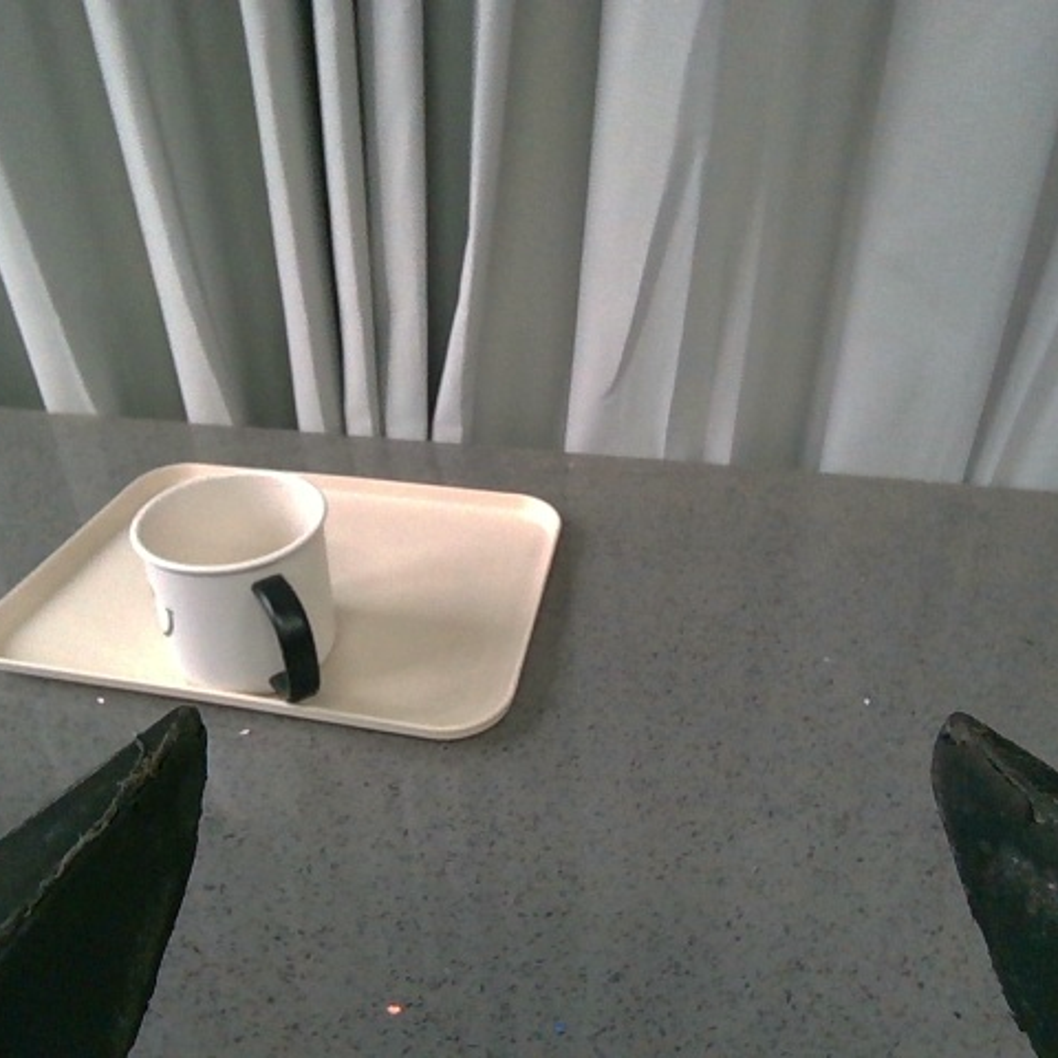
From one end to the other, the mug near (x=230, y=545) is roughly 12 cm.
The real-world width of the mug near (x=230, y=545) is close to 8 cm.
